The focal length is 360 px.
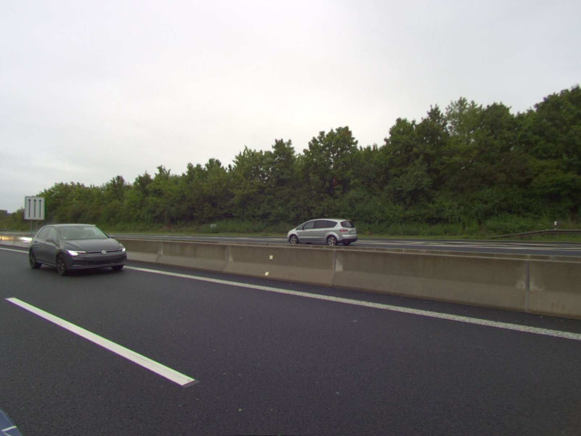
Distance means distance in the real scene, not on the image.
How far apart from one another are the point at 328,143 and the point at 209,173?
23.3m

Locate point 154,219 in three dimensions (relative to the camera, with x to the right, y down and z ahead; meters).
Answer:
(-22.26, 0.29, 57.79)

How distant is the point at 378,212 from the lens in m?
37.5

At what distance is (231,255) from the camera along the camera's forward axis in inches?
399

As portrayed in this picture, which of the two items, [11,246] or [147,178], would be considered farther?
[147,178]

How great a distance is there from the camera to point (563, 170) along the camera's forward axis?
30828 millimetres

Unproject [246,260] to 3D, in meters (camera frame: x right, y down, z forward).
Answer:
(-1.20, 1.12, 9.80)

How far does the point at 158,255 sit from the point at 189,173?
157 feet

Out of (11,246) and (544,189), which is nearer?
(11,246)

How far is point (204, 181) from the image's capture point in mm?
56750

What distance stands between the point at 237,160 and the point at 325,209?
16.7 meters

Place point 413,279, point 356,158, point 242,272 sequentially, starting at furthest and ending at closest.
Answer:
point 356,158
point 242,272
point 413,279

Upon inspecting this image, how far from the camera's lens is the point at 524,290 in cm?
597

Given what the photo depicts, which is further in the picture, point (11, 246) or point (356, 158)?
point (356, 158)

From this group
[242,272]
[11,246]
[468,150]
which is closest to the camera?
[242,272]

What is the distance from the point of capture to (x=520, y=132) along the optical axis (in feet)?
109

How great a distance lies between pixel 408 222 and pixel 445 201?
3.79 meters

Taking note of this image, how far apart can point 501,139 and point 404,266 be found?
33218 mm

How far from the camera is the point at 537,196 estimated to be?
30.9 metres

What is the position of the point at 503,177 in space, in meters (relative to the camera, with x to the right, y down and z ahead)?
(17.82, -3.33, 31.69)

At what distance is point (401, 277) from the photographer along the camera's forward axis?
7.15 m

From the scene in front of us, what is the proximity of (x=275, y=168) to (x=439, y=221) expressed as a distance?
2081 centimetres

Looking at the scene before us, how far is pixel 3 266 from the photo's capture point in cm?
1248
